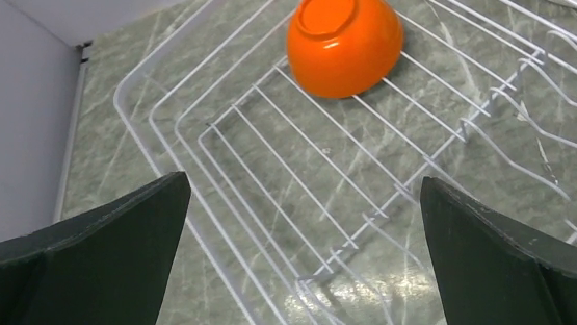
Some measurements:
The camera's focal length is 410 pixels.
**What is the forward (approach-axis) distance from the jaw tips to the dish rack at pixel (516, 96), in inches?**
Something like 6.8 inches.

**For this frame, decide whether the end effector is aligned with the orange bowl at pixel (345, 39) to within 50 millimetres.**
Nope.

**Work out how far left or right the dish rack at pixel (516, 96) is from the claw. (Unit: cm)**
Around 17.5 centimetres to the right.

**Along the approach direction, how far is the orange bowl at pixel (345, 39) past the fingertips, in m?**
Close to 0.203 metres.

